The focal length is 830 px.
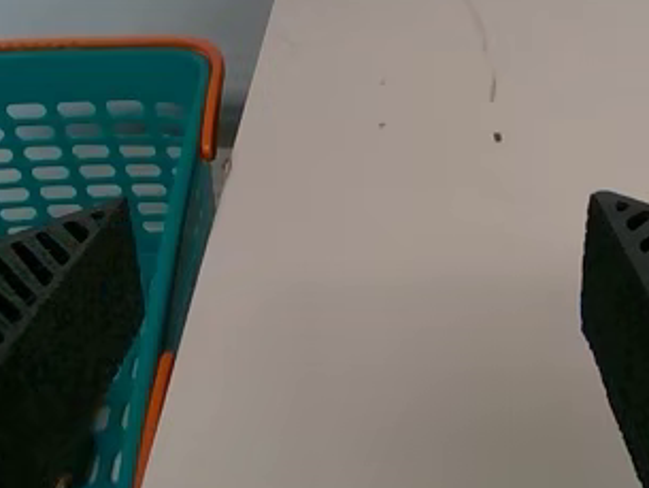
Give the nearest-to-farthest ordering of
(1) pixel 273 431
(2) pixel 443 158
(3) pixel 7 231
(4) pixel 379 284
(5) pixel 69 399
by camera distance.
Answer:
(5) pixel 69 399
(1) pixel 273 431
(4) pixel 379 284
(2) pixel 443 158
(3) pixel 7 231

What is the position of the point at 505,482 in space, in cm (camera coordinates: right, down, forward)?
(6.4, 8.4, 29.0)

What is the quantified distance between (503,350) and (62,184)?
1.330 ft

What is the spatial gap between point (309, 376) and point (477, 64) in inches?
7.80

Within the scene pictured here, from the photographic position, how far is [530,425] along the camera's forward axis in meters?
0.302

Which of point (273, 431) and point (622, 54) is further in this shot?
point (622, 54)

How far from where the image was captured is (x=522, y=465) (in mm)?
294

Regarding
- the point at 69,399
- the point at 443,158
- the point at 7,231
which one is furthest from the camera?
the point at 7,231

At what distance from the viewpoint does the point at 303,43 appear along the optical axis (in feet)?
1.473

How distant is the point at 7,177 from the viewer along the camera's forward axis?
24.38 inches

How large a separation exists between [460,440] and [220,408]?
3.55 inches

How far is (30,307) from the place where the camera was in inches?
4.25

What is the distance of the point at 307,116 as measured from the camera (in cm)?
41.4

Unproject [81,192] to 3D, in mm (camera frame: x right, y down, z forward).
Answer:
(-176, -38, 628)

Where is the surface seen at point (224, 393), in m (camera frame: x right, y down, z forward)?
(-0.037, 0.056, 0.323)

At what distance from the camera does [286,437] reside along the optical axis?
12.16 inches

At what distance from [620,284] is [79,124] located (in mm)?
521

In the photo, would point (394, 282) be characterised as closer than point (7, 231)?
Yes

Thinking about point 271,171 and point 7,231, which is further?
point 7,231

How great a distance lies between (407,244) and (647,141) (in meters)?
0.132

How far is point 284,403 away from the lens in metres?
0.318

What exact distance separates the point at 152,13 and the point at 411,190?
1.308 ft

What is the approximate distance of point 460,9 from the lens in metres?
0.458
